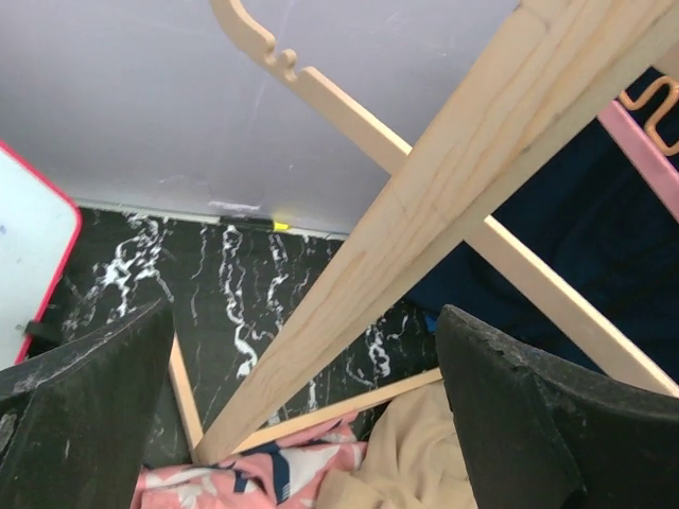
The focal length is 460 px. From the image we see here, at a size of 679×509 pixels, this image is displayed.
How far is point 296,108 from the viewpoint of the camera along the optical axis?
51.4 cm

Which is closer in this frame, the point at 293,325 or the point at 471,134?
the point at 471,134

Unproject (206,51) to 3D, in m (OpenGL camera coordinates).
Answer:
(-0.130, 0.199, -0.440)

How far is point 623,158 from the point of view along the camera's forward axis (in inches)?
16.73

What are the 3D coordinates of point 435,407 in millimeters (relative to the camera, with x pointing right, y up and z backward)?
(105, -169, -511)

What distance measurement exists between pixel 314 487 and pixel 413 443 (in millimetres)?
111

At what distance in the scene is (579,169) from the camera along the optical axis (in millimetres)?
463

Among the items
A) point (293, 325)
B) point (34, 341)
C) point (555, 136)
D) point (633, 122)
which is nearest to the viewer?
point (555, 136)

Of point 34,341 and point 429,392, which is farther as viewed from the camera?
point 429,392

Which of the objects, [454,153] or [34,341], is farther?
[34,341]

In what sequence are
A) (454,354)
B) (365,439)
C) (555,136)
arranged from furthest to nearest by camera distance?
(365,439)
(454,354)
(555,136)

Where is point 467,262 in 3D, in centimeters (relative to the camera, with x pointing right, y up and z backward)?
(16.5, -1.1, -60.9)

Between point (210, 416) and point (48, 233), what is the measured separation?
245 mm

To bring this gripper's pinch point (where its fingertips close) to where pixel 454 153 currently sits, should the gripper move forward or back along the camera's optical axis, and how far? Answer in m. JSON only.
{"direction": "back", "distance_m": 0.039}

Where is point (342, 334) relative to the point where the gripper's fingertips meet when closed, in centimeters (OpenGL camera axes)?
(1.4, -1.0, -1.9)

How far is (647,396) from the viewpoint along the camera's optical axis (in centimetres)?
7.9

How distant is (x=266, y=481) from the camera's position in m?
0.407

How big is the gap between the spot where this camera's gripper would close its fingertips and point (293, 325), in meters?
0.050

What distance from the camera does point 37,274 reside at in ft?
1.367

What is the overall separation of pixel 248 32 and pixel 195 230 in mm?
393

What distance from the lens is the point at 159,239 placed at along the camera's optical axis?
552mm

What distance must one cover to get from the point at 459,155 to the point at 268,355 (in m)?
0.152

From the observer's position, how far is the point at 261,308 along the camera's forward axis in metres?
0.555

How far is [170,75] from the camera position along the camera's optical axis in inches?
17.85

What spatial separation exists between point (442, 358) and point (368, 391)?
42.5 cm

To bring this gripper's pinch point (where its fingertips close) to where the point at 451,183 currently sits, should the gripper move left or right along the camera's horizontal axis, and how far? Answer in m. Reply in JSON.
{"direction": "right", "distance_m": 0.039}

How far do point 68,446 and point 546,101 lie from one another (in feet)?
0.368
